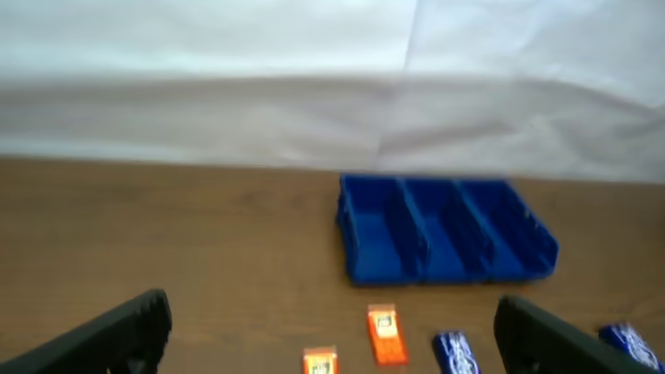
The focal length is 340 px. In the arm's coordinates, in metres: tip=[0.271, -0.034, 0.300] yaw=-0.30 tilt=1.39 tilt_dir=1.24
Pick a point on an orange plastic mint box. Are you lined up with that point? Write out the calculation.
Orange plastic mint box: pixel (381, 315)
Going straight down, the gripper lands: below the picture
Offset right in the picture ≈ 0.105 m
Offset up in the picture ≈ 0.189 m
Picture right, in the arm's axes = (cos(yaw), sin(yaw)) = (cos(-0.30), sin(-0.30)) = (0.955, -0.296)
Picture up, in the arm's axes = (-sin(yaw), cos(yaw)) = (0.296, 0.955)
Move = offset right * picture right + offset up * picture up = 0.105 * (0.955, -0.296) + 0.189 * (0.296, 0.955) = (0.156, 0.149) m
New position = tip + move = (0.271, -0.034) + (0.156, 0.149) = (0.427, 0.115) m
Distance to move = sqrt(0.156^2 + 0.149^2) = 0.216 m
Lined up (within 0.02 m)? 0.216 >= 0.02, so no
